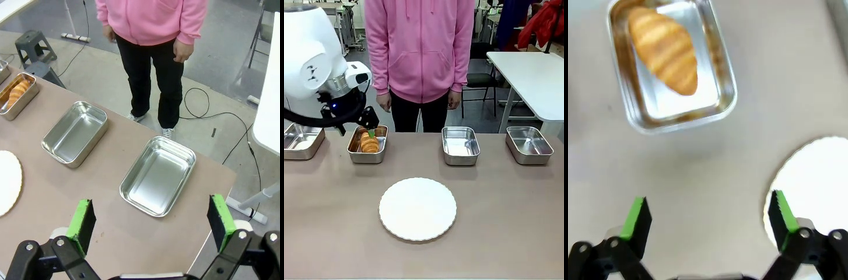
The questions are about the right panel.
A string stretched from the croissant at (664, 49) to point (701, 254) would measure 32.1 cm.
The image puts the croissant at (664, 49) at a depth of 23.2 cm.
From point (821, 63) to point (593, 179) it is 40.7 cm.
From where the picture was taken, point (701, 254) is about 32.7 cm away.
A straight line from point (839, 151) to point (759, 63) would be 19.3 cm long.
The camera sees point (727, 132) at a depth of 29.8 cm.
The distance of point (588, 184) from point (727, 132) is about 23.1 cm.
